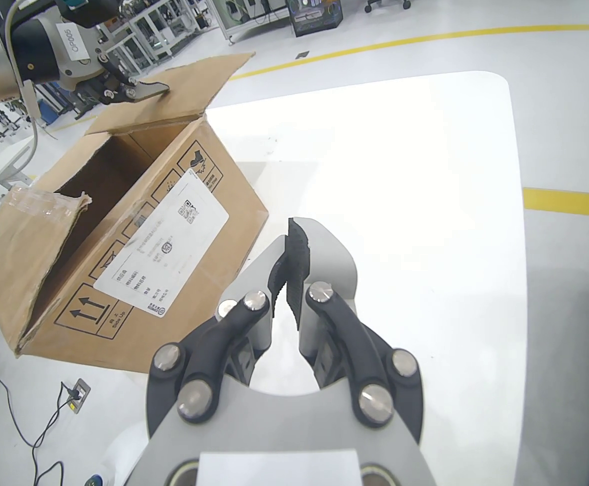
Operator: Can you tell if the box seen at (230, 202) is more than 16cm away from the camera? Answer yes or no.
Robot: Yes
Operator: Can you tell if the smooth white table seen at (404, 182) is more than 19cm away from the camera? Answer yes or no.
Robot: Yes
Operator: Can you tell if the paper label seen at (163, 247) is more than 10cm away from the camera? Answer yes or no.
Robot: Yes
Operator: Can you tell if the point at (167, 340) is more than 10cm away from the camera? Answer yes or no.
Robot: Yes
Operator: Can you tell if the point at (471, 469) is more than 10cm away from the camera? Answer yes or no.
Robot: Yes
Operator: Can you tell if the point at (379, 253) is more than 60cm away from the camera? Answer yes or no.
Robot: No
